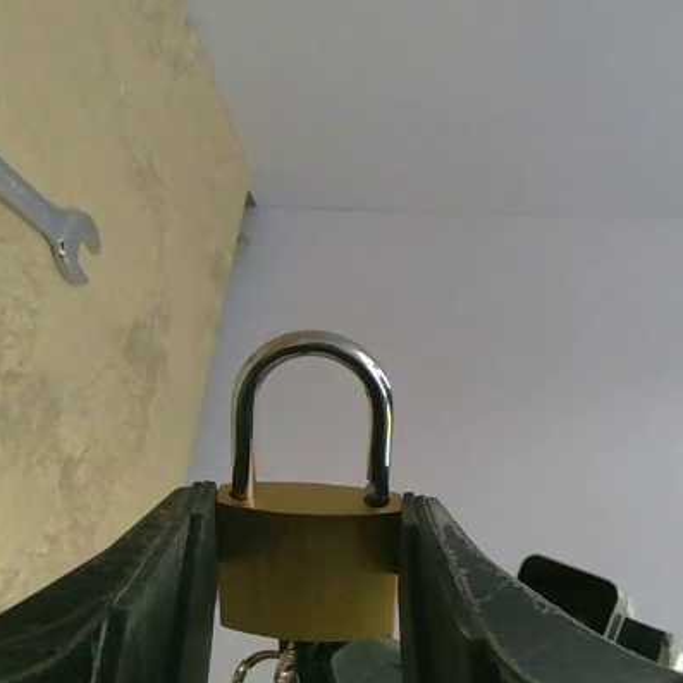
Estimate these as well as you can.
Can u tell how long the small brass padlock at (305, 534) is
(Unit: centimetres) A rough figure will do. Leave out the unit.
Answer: 6
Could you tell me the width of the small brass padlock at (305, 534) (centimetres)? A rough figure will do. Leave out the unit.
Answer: 3
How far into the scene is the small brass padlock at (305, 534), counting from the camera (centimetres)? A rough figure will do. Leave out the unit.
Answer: 14
